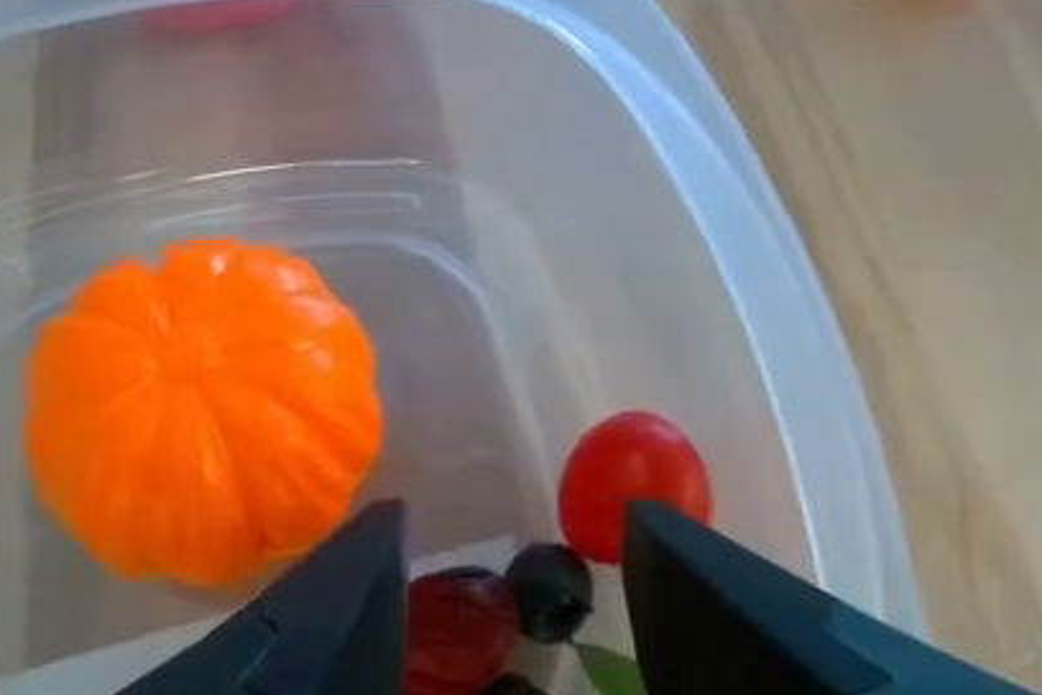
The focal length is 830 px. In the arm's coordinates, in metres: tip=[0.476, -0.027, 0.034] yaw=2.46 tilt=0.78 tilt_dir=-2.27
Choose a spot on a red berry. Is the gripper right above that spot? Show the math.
Red berry: pixel (445, 632)
Where the gripper would land: (511, 575)
Offset right in the picture ≈ -0.011 m
Offset up in the picture ≈ -0.009 m
Picture right, in the arm's axes = (cos(yaw), sin(yaw)) = (cos(2.46), sin(2.46)) = (-0.777, 0.630)
Picture up, in the arm's axes = (-sin(yaw), cos(yaw)) = (-0.630, -0.777)
Move = offset right · picture right + offset up · picture up = -0.011 · (-0.777, 0.630) + (-0.009) · (-0.630, -0.777) = (0.014, 0.000) m
Target = tip + move = (0.476, -0.027) + (0.014, 0.000) = (0.490, -0.027) m
Length of the move = √(0.014² + 0.000²) = 0.014 m
Lined up (within 0.02 m)? 0.014 < 0.02, so yes
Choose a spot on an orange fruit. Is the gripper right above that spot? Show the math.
Orange fruit: pixel (203, 407)
Where the gripper would land: (511, 575)
Offset right in the picture ≈ -0.044 m
Offset up in the picture ≈ 0.017 m
Picture right, in the arm's axes = (cos(yaw), sin(yaw)) = (cos(2.46), sin(2.46)) = (-0.777, 0.630)
Picture up, in the arm's axes = (-sin(yaw), cos(yaw)) = (-0.630, -0.777)
Move = offset right · picture right + offset up · picture up = -0.044 · (-0.777, 0.630) + 0.017 · (-0.630, -0.777) = (0.023, -0.041) m
Target = tip + move = (0.476, -0.027) + (0.023, -0.041) = (0.499, -0.068) m
Length of the move = √(0.023² + (-0.041)²) = 0.047 m
Lined up (within 0.02 m)? 0.047 ≥ 0.02, so no
